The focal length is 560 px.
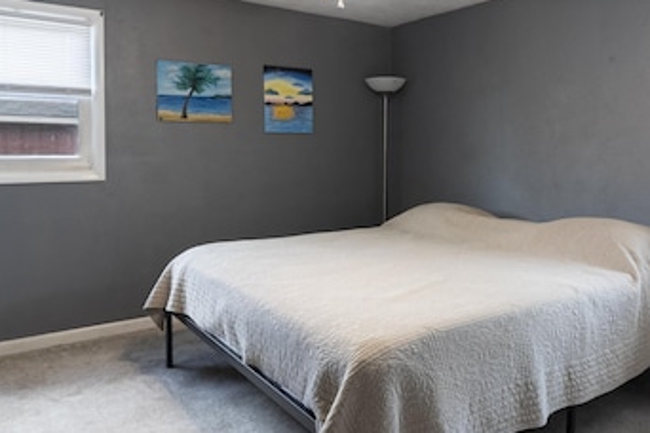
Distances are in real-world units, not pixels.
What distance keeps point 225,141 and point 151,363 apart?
166 centimetres

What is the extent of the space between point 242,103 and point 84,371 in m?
2.07

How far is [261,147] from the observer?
4.47 metres

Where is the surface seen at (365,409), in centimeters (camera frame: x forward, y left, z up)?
(167, -13, -56)

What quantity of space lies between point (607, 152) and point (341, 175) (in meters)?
2.27

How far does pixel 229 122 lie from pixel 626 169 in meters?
2.80

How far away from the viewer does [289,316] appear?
2144 mm

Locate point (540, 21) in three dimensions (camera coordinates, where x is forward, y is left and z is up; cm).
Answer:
(356, -146, 132)

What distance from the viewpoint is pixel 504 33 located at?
3835 millimetres

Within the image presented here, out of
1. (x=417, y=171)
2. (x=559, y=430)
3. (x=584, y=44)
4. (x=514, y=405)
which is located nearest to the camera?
(x=514, y=405)

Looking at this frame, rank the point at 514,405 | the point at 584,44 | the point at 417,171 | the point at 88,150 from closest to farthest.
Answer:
the point at 514,405 < the point at 584,44 < the point at 88,150 < the point at 417,171

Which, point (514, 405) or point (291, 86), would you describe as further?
point (291, 86)

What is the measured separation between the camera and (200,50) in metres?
4.16

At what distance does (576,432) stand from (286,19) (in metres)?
3.53

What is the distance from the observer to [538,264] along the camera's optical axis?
9.00 ft

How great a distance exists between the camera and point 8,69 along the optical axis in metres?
3.69

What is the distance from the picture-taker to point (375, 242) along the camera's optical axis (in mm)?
3589

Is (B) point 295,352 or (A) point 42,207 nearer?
(B) point 295,352

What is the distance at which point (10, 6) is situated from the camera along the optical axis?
3.61m

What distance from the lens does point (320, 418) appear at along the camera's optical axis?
1.85 meters

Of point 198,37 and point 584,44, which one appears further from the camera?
point 198,37

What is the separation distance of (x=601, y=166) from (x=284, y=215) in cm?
245

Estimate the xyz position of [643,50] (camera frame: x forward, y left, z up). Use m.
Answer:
(2.95, -1.84, 0.96)
